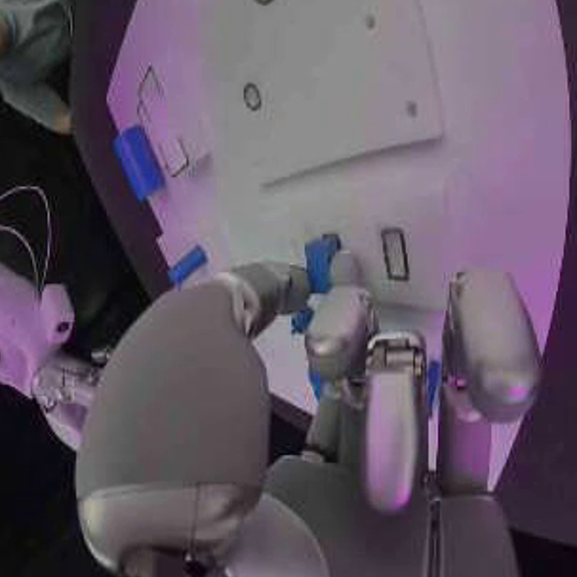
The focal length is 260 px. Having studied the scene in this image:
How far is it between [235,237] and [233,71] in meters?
0.11

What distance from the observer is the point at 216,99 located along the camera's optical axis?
14.8 cm

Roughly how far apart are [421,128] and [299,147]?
6.1cm

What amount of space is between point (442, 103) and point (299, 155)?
71 millimetres

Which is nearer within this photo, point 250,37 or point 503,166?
point 503,166

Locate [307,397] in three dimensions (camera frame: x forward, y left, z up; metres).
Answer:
(0.292, -0.022, -0.100)

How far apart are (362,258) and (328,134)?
2.14 inches

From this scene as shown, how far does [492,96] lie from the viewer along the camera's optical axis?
0.220 ft

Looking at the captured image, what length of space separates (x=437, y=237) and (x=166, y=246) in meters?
0.31

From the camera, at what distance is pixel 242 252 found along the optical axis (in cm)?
21.4

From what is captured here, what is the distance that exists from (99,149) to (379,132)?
457 mm

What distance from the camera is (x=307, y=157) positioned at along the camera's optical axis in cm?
12.6

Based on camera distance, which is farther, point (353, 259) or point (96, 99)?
point (96, 99)

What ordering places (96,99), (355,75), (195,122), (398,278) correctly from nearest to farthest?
(355,75)
(398,278)
(195,122)
(96,99)

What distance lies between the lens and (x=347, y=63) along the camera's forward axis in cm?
9.0

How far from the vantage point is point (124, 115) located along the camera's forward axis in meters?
0.24

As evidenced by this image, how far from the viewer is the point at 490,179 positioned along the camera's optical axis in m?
0.08

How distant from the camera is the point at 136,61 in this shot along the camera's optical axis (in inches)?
7.14

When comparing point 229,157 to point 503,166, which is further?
point 229,157

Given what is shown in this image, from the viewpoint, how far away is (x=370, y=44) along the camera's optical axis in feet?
0.27

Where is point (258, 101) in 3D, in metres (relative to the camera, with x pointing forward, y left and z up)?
(0.127, 0.016, 0.080)

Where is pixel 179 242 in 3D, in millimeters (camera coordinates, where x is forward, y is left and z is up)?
(287, 125, 43)

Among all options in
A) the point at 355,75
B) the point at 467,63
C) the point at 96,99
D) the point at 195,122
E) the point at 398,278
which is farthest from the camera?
the point at 96,99
